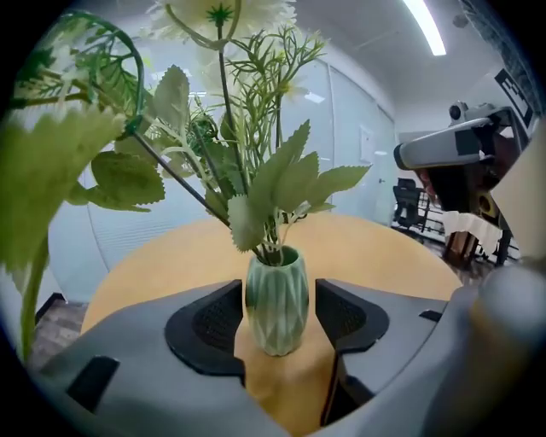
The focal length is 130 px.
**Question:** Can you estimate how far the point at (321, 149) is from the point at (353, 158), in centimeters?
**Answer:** 54.0 cm

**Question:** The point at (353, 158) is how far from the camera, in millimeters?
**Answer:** 1289 mm

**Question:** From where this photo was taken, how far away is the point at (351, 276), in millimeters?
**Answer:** 221 mm

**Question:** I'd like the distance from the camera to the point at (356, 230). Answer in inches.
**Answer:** 17.9 in

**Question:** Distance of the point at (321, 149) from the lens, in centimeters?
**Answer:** 107.0 cm

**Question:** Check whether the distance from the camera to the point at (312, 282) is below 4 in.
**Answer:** No

